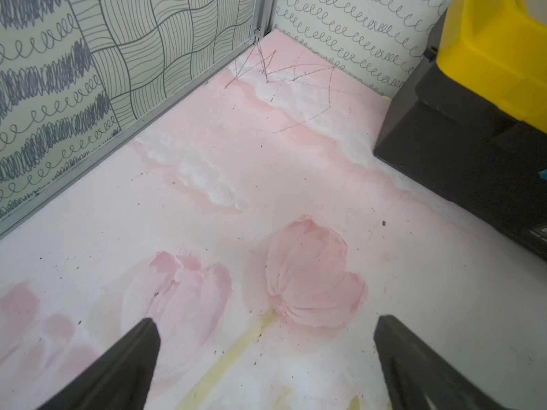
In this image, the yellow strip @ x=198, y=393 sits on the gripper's left.
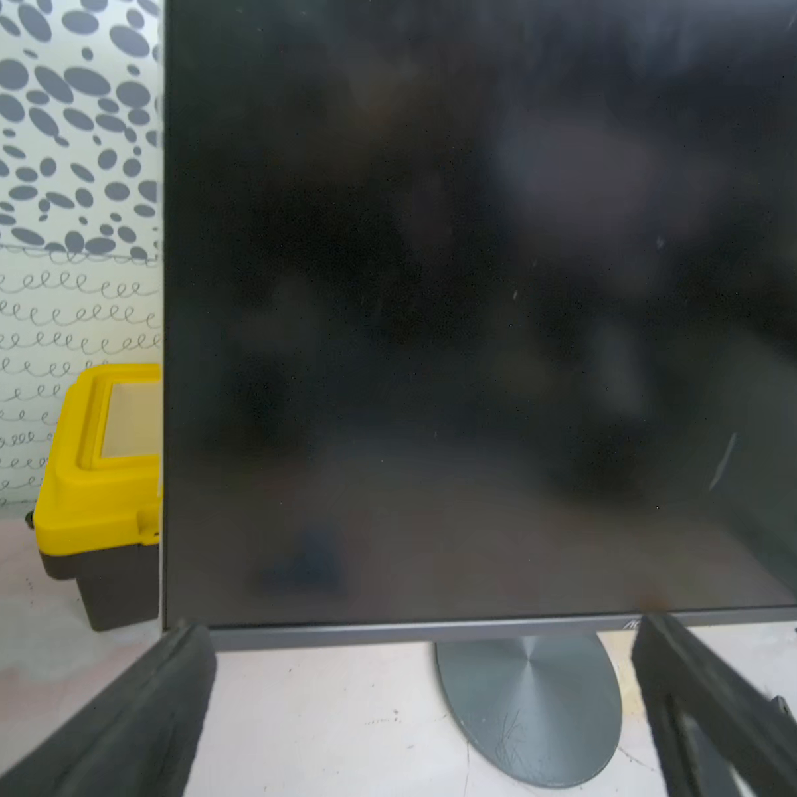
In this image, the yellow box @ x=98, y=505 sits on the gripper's left.
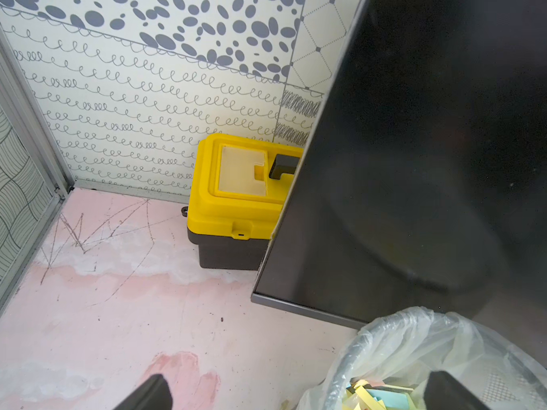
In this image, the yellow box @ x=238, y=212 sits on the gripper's left.
